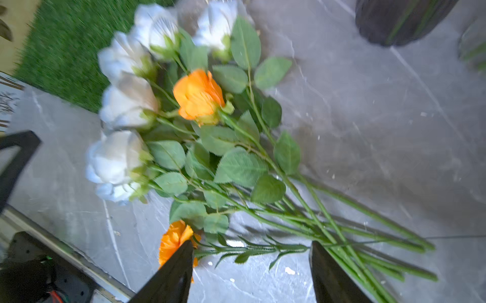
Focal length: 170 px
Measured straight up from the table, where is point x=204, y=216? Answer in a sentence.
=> It's 1.6 cm up.
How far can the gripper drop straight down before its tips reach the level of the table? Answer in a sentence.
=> I'd estimate 14.7 cm.
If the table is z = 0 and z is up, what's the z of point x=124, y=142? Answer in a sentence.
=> Its height is 9.3 cm.
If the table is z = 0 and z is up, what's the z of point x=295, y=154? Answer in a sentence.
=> It's 3.7 cm up.
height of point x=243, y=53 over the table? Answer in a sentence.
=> Its height is 4.0 cm.
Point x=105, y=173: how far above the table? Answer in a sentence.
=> It's 9.2 cm up.
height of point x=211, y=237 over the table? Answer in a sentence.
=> It's 0.0 cm up.
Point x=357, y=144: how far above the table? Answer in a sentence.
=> It's 0.0 cm up.
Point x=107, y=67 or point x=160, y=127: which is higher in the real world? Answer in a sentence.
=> It's point x=107, y=67.
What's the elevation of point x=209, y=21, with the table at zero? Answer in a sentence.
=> Its height is 6.0 cm.
